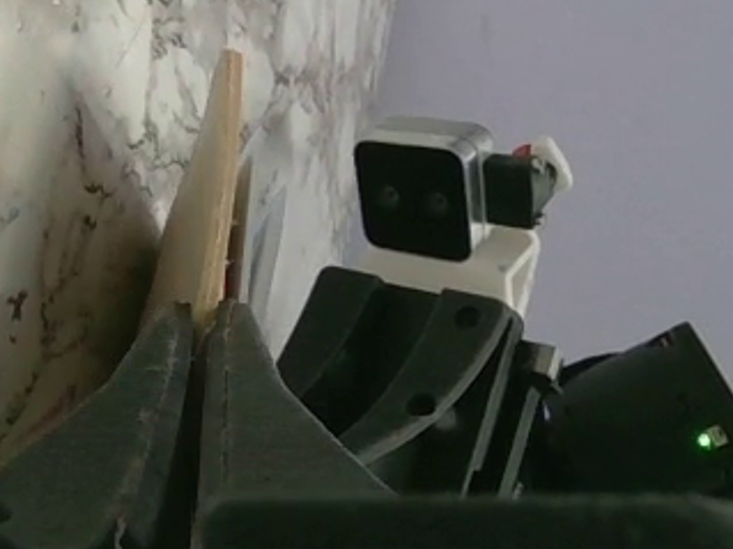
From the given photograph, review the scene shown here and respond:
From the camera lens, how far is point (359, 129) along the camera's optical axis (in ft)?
2.160

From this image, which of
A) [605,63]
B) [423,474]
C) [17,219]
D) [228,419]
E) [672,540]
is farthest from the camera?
[605,63]

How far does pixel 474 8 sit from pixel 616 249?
0.219 metres

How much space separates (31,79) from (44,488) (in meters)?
0.089

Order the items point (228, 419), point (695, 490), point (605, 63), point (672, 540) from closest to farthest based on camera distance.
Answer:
point (672, 540)
point (228, 419)
point (695, 490)
point (605, 63)

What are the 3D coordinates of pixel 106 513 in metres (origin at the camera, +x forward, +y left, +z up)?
(0.072, 0.019, -0.017)

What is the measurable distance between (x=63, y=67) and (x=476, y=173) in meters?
0.182

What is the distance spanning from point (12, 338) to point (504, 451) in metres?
0.177

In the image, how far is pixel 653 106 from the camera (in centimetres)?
77.9

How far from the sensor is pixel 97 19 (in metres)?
0.171

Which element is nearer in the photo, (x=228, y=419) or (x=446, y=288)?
(x=228, y=419)

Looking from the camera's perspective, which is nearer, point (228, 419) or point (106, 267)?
point (228, 419)

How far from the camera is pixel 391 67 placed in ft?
2.604

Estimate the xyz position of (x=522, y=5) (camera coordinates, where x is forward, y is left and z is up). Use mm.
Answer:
(794, -123, 214)

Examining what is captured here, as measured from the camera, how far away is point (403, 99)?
0.792m

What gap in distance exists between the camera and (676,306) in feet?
2.513

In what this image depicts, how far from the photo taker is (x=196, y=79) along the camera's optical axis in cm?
24.2

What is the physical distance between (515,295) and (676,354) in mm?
65

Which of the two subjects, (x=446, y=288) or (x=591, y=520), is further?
(x=446, y=288)

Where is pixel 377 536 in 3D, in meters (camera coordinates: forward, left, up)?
(0.034, 0.000, -0.009)

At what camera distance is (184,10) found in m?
0.222

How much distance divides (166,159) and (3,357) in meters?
0.084

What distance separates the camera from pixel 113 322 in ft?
0.702
